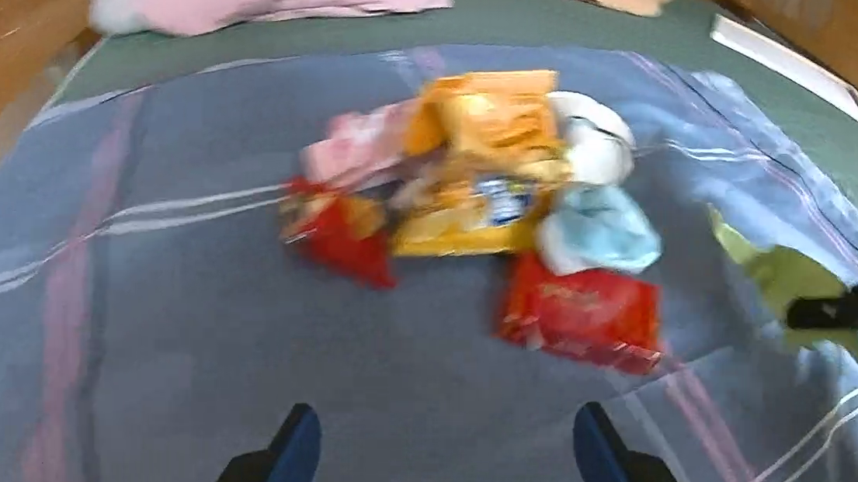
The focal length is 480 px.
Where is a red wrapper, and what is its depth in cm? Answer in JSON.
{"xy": [345, 239], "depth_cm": 27.1}
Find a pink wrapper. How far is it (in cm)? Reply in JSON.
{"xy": [360, 146], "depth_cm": 31.4}
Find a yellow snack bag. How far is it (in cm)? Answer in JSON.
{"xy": [481, 181], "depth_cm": 28.3}
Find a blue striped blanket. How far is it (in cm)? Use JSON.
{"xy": [170, 383], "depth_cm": 22.3}
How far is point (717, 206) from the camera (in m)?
0.38
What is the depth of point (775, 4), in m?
1.18
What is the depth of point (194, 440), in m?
0.20
